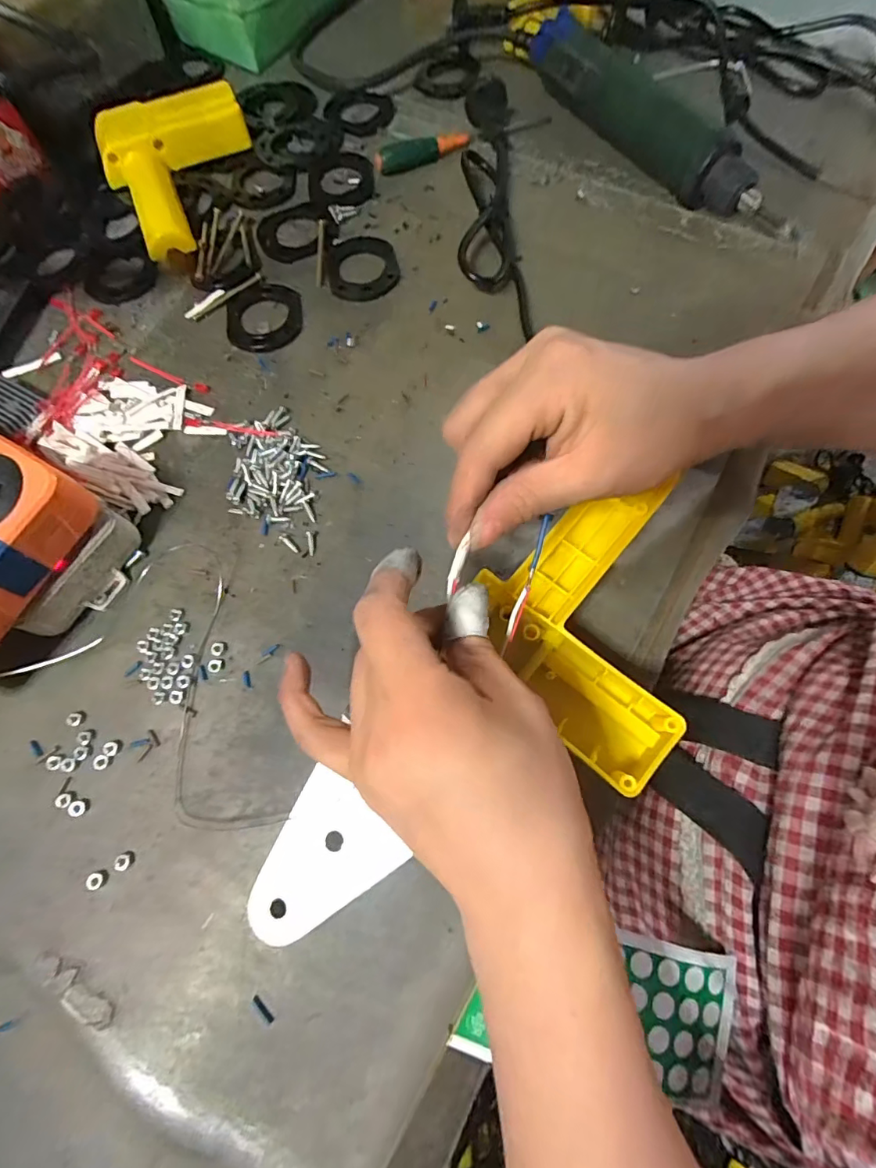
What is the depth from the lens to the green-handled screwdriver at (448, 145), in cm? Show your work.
Opposite edges: (374, 166), (549, 117)
Real span across the view ~ 14.3 cm
Span in pixels = sqrt((549 - 374)**2 + (166 - 117)**2) = 182 px
Focal length ~ 500 px
Depth = focal length * real span / span in pixels = 500 * 14.3 / 182 = 39.3 cm
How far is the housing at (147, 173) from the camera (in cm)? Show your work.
Opposite edges: (136, 101), (186, 255)
Real span across the view ~ 12.2 cm
Span in pixels = sqrt((186 - 136)**2 + (255 - 101)**2) = 162 px
Depth = focal length * real span / span in pixels = 500 * 12.2 / 162 = 37.7 cm
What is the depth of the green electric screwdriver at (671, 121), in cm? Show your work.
Opposite edges: (541, 25), (795, 239)
Real span across the view ~ 24.8 cm
Span in pixels = sqrt((795 - 541)**2 + (239 - 25)**2) = 332 px
Depth = focal length * real span / span in pixels = 500 * 24.8 / 332 = 37.3 cm
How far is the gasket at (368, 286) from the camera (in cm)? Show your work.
Opposite edges: (324, 269), (400, 269)
Real span across the view ~ 5.5 cm
Span in pixels = 400 - 324 = 76 px
Depth = focal length * real span / span in pixels = 500 * 5.5 / 76 = 36.2 cm
